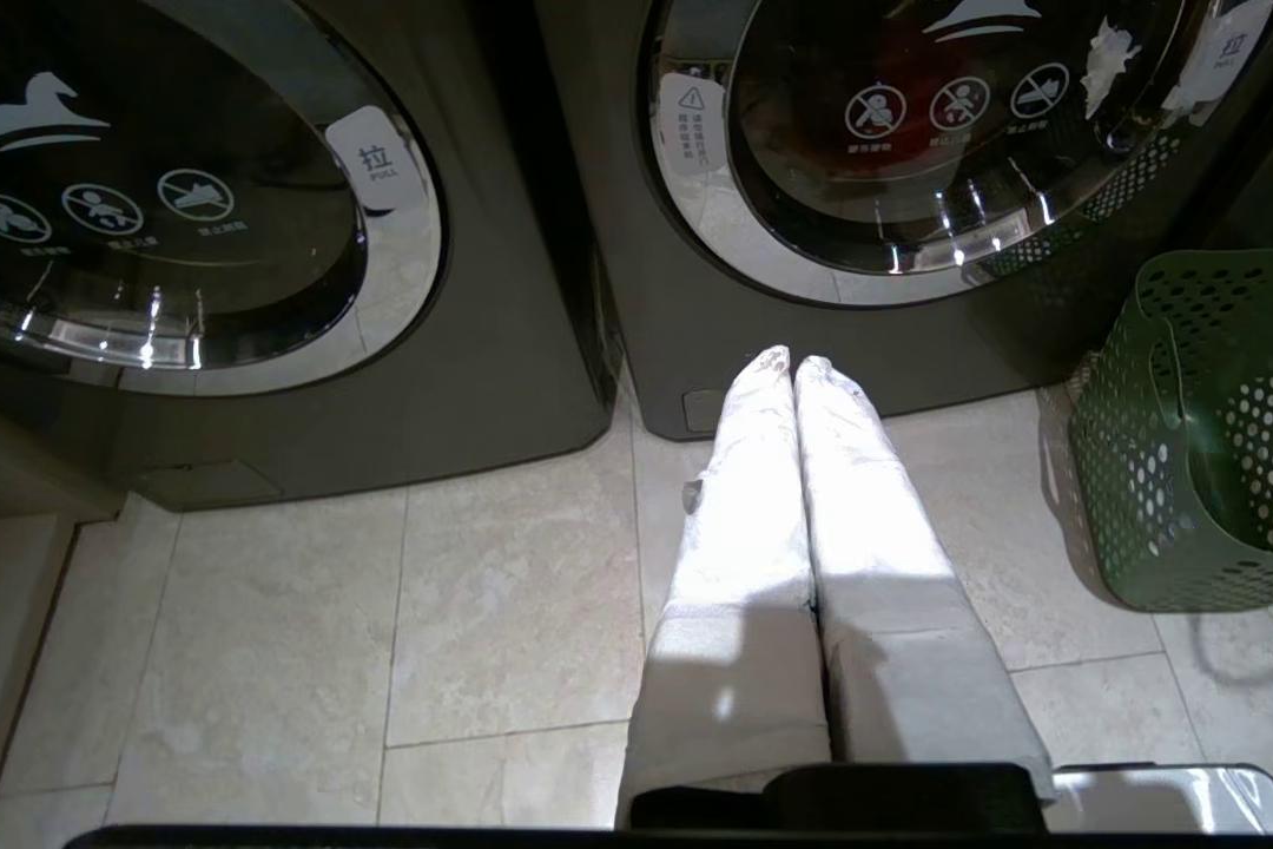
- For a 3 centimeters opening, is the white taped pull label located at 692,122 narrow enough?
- No.
